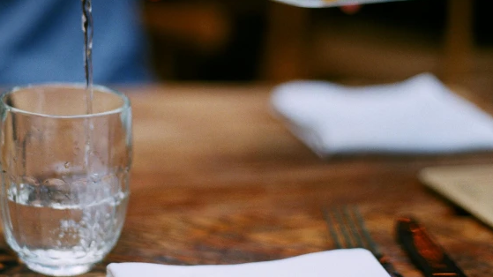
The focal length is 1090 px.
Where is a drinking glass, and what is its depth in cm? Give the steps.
Pixel: (62, 174)
Edges: (60, 274), (63, 84)
Apparent size = √((63 − 60)² + (274 − 84)²) = 190 px
True size ≈ 9.2 cm
Depth = focal length × true size / apparent size = 1090 × 9.2 / 190 = 52.8 cm
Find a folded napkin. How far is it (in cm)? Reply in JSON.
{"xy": [385, 118], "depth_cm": 75.1}
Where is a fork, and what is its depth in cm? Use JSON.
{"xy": [362, 238], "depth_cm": 57.1}
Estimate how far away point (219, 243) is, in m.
0.567
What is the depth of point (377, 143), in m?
0.704
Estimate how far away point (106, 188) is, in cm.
52.9
